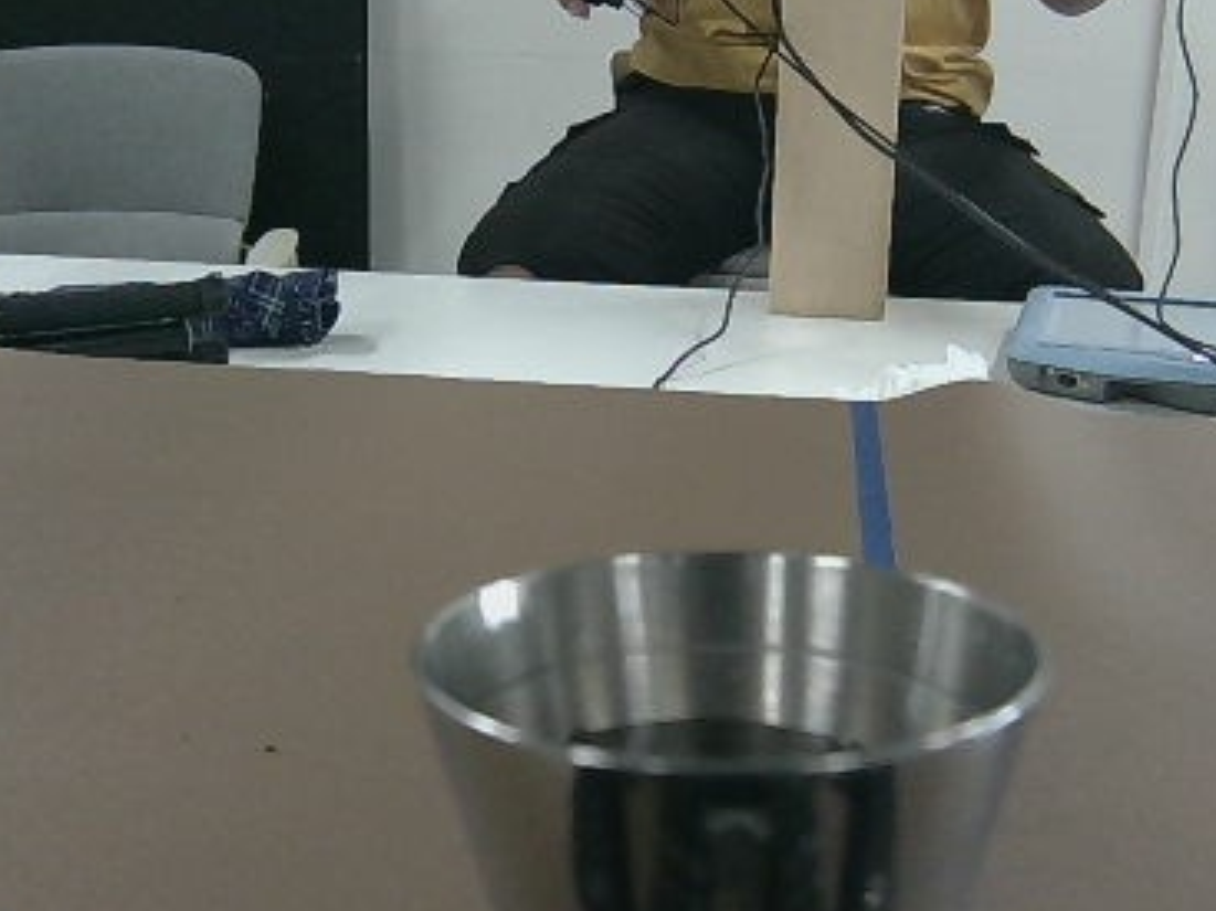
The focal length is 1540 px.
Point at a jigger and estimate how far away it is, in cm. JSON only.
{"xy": [816, 813], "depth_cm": 17.1}
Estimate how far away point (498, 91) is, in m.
2.53
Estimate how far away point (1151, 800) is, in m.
0.34
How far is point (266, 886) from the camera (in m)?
0.31
